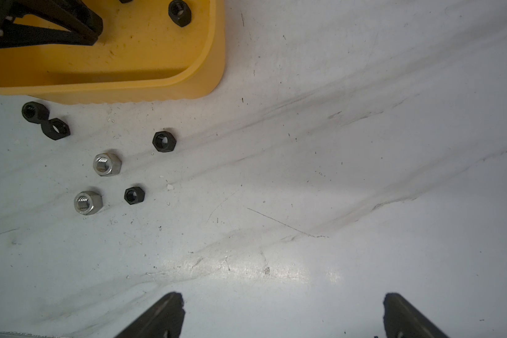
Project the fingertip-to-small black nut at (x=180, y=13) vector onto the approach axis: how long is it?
Roughly 23.0cm
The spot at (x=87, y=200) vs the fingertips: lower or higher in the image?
Higher
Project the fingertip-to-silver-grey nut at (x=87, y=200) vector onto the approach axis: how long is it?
Roughly 15.2cm
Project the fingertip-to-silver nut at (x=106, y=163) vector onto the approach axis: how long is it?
Roughly 17.0cm
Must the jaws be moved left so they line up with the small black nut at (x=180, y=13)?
Yes
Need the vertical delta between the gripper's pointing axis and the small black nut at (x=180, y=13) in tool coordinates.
Up: 14.7cm
